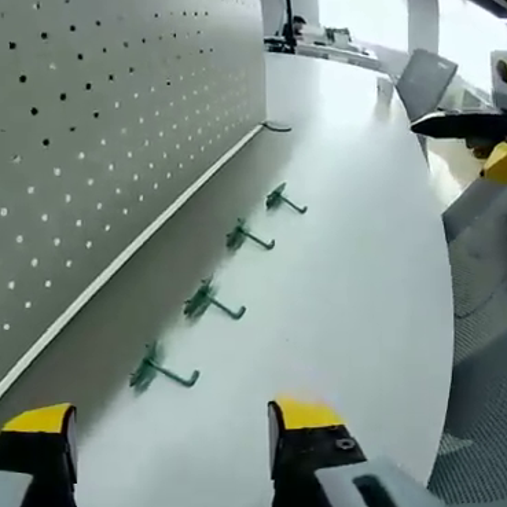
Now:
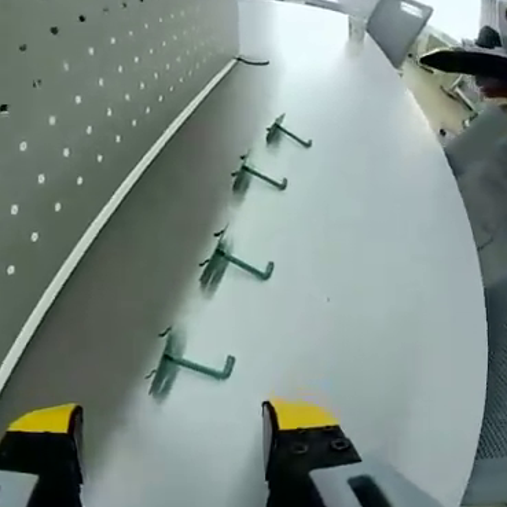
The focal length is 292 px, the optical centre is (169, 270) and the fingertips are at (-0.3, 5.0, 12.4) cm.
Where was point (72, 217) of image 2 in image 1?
[78, 275]
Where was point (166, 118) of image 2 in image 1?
[174, 193]
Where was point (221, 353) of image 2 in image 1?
[190, 367]
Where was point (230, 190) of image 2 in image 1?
[223, 247]
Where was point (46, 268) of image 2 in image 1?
[51, 310]
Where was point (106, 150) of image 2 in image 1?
[113, 221]
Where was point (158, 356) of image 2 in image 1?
[141, 360]
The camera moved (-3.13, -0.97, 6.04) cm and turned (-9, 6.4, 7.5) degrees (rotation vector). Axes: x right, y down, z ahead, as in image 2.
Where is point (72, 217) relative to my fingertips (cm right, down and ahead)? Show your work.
In image 1: (78, 275)
Lens distortion: too large to triangulate
Depth by eye ≈ 19.6 cm
Right of the camera ≈ -6.9 cm
Down from the camera ≈ -3.7 cm
From the fingertips = (right, down, depth) - fingertips = (-6.9, -3.7, 19.6) - (-0.3, 5.0, 12.4) = (-6.6, -8.7, 7.2) cm
Would closing now pinch that exact spot? no
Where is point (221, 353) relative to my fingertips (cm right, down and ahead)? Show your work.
In image 1: (190, 367)
Lens distortion: small
Corrected for the turn = (190, 367) rotated by (9, -6.4, -7.5) degrees = (166, 317)
Disparity in x = 166 - 221 = -55 px
Pixels from centre = 166 - 169 = -3 px
Depth = (focal length * move right - pixels from centre * move ahead) / disparity = (292 * (-3.13) - (-3) * 6.04) / (-55) = (-913.96 - (-18.12)) / (-55) = -895.84 / (-55) = 16.3 cm
Right of the camera ≈ 3.1 cm
Down from the camera ≈ 4.9 cm
From the fingertips = (right, down, depth) - fingertips = (3.1, 4.9, 16.3) - (-0.3, 5.0, 12.4) = (3.4, -0.1, 3.9) cm
Would closing now pinch that exact spot? no
